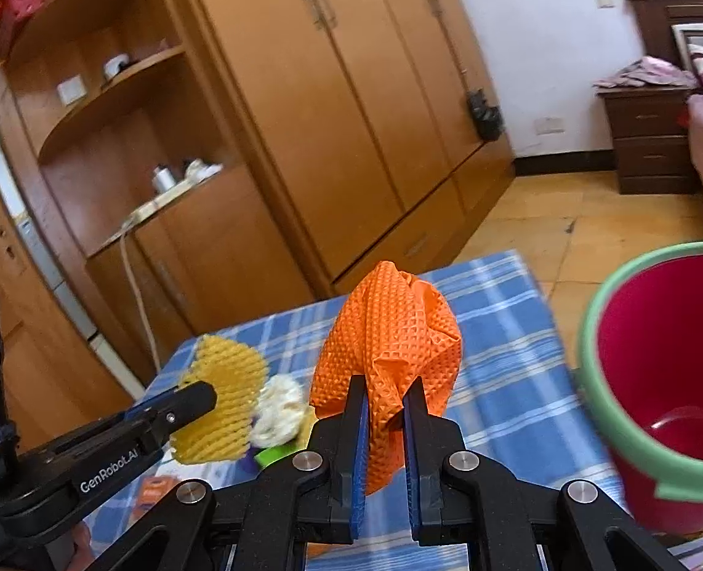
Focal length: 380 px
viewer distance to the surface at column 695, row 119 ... 88.5 cm
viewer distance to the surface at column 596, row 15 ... 123.8 cm
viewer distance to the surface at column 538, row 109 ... 177.8 cm
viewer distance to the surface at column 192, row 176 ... 95.0 cm
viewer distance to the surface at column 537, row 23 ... 146.5 cm
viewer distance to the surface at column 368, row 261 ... 118.2 cm
